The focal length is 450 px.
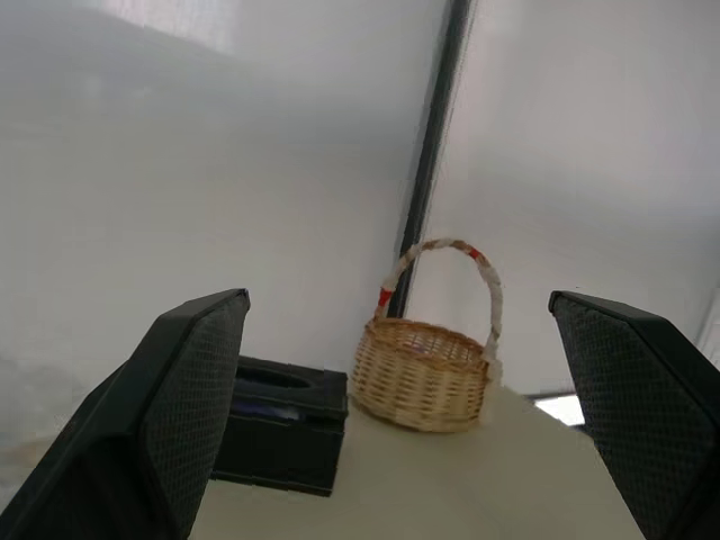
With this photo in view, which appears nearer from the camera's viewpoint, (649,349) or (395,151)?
(649,349)

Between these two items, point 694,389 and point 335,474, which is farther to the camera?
point 335,474

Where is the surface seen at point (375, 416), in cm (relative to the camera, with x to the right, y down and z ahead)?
(2.0, 19.7, 59.8)

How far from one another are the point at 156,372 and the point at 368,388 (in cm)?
54.3

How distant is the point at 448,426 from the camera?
1.873ft

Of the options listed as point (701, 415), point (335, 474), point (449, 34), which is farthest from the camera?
point (449, 34)

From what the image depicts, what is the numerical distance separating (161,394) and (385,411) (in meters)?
0.537

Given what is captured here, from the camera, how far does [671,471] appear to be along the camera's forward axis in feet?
0.214

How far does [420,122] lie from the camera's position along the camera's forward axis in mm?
840

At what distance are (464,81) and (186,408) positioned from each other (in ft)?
2.983

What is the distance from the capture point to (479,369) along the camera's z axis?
0.585 m

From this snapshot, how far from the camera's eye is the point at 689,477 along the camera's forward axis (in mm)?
62

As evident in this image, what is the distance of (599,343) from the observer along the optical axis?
84mm

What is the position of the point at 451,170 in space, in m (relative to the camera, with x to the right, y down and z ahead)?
(0.186, -0.205, 0.906)

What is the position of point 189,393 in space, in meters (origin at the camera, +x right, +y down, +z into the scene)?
(-0.028, 0.020, 0.072)

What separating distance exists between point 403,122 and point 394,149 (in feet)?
0.169

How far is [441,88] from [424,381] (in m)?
0.564

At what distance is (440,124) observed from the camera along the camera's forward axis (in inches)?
33.53

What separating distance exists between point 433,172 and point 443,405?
48.0 cm

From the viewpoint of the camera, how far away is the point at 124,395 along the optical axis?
62 millimetres

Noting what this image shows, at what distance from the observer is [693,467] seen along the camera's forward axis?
0.061 m

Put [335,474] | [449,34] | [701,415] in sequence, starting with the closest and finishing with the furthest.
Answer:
1. [701,415]
2. [335,474]
3. [449,34]

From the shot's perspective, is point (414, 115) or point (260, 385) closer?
point (260, 385)
